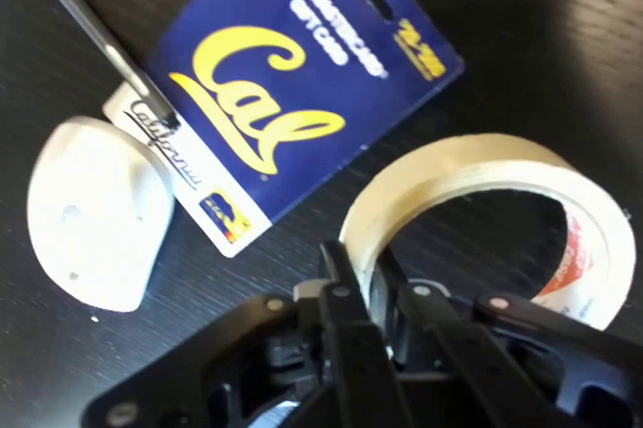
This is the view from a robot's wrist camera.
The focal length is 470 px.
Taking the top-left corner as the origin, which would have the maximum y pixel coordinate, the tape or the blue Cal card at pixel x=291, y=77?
The tape.
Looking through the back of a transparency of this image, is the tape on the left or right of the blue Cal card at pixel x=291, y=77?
Left.
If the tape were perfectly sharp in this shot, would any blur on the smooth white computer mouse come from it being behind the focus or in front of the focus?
Behind the focus.
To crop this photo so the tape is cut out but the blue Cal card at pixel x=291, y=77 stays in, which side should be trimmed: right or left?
Right.
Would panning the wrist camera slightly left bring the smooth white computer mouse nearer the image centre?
Yes.
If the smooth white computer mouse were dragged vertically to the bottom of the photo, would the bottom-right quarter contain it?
No.
